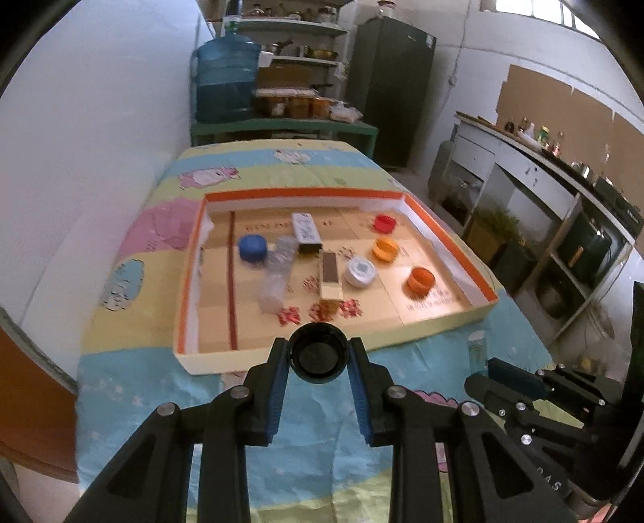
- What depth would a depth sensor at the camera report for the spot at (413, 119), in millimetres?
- 1778 mm
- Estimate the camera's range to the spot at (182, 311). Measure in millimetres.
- 161 mm
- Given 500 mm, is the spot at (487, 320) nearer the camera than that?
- yep
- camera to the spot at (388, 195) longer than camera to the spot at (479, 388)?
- yep
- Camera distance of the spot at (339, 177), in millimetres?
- 447 mm
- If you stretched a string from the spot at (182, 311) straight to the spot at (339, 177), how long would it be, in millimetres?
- 388 mm
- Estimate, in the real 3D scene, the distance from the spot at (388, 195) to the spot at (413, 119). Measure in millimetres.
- 2097 mm
